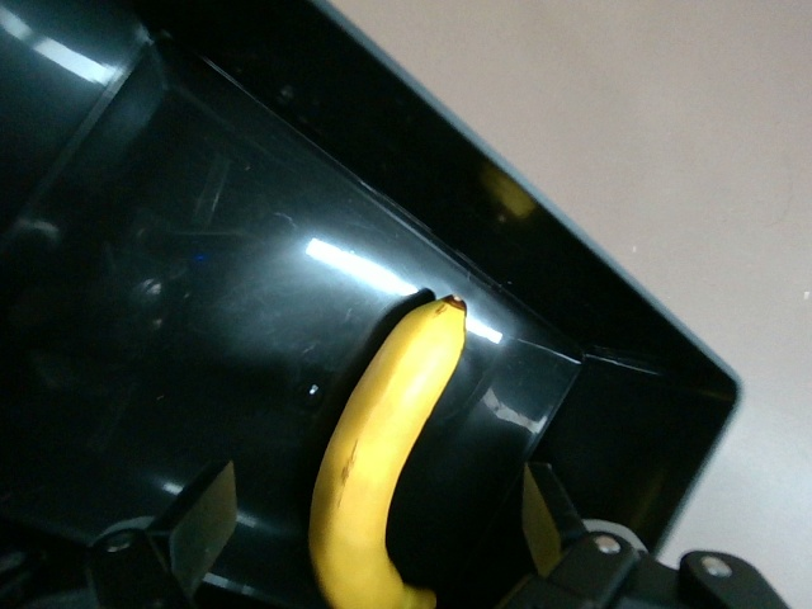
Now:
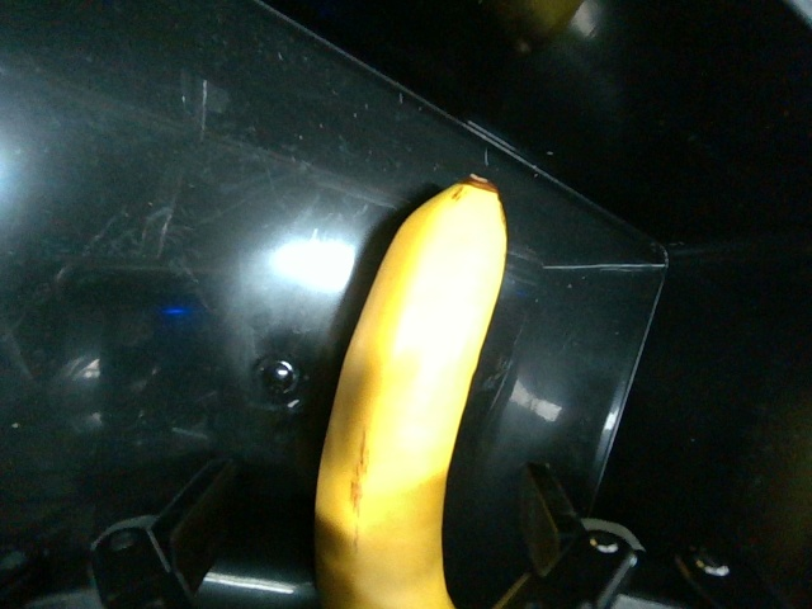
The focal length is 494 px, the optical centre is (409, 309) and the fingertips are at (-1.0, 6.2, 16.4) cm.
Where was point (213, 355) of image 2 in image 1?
[273, 377]
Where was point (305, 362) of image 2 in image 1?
[327, 387]
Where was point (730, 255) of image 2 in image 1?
[621, 366]
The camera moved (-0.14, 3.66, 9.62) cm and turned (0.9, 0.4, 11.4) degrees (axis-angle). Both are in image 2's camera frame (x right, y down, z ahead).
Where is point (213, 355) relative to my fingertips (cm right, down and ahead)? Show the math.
Same point in image 1: (273, 377)
Lens distortion: small
Without the rotation = (273, 377) rotated by (-0.9, -0.4, -11.4) degrees = (286, 411)
Shift in x = 286 − 213 = 73 px
Pixels from centre = 286 − 409 = -123 px
Depth = (focal length × move right − pixels from centre × move ahead) / shift = (494 × (-0.14) − (-123) × 9.62) / 73 = (-69.16 − (-1183.26)) / 73 = 1114.1 / 73 = 15.3 cm
Right of the camera = (x − centre x) × depth / focal length = (213 − 409) × 15.3 / 494 = -6.1 cm
Down from the camera = (y − centre y) × depth / focal length = (355 − 309) × 15.3 / 494 = 1.4 cm
From the fingertips = (right, down, depth) − fingertips = (-6.1, 1.4, 15.3) − (-1.0, 6.2, 16.4) = (-5.1, -4.8, -1.1) cm
Would closing now pinch that exact spot? no
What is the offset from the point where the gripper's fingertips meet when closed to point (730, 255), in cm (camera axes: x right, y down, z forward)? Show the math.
Same point in image 1: (621, 366)
Lens distortion: small
Without the rotation = (621, 366) rotated by (-0.9, -0.4, -11.4) degrees = (625, 331)
Shift in x = 625 − 730 = -105 px
Pixels from centre = 625 − 409 = 216 px
Depth = (focal length × move right − pixels from centre × move ahead) / shift = (494 × (-0.14) − 216 × 9.62) / (-105) = (-69.16 − 2077.92) / (-105) = -2147.08 / (-105) = 20.4 cm
Right of the camera ≈ 13.4 cm
Down from the camera ≈ -2.3 cm
From the fingertips = (right, down, depth) − fingertips = (13.4, -2.3, 20.4) − (-1.0, 6.2, 16.4) = (14.4, -8.5, 4.0) cm
Would closing now pinch that exact spot? no
